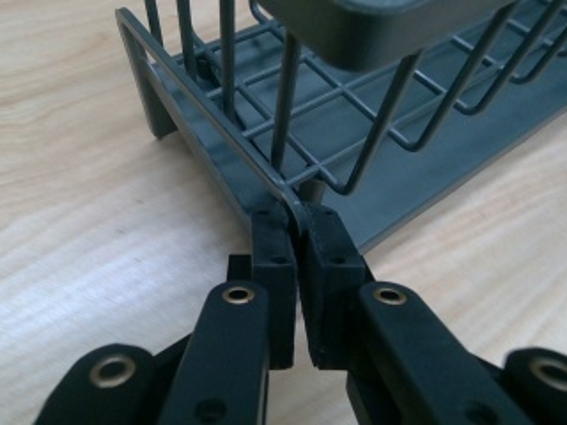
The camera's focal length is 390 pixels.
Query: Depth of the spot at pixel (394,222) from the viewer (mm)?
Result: 135 mm.
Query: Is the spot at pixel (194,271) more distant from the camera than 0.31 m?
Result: No.
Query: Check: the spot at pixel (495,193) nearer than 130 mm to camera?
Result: No.
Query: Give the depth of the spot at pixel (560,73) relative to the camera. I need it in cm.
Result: 20.0 cm.
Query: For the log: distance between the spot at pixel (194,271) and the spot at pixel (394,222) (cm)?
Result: 7.2 cm.
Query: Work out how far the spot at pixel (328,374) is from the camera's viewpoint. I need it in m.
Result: 0.128 m.
